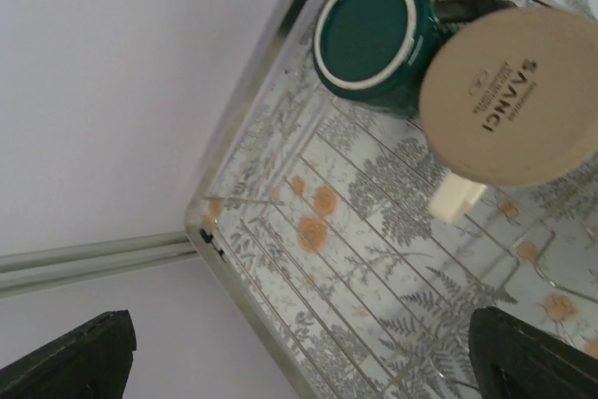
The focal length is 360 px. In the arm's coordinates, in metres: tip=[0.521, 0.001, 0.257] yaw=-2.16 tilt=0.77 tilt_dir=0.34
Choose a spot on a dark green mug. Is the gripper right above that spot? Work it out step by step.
Dark green mug: pixel (379, 37)
Going straight down, the gripper lands at: (488, 237)
Gap right in the picture ≈ -0.034 m
Gap up in the picture ≈ 0.128 m
Picture right, in the arm's axes = (cos(yaw), sin(yaw)) = (cos(-2.16), sin(-2.16)) = (-0.556, -0.831)
Picture up, in the arm's axes = (-sin(yaw), cos(yaw)) = (0.831, -0.556)
Move = gap right × picture right + gap up × picture up = -0.034 × (-0.556, -0.831) + 0.128 × (0.831, -0.556) = (0.125, -0.043) m
New position = tip + move = (0.521, 0.001) + (0.125, -0.043) = (0.646, -0.042) m
Length of the move = √(0.125² + (-0.043)²) = 0.132 m
Lined up (within 0.02 m)? 0.132 ≥ 0.02, so no
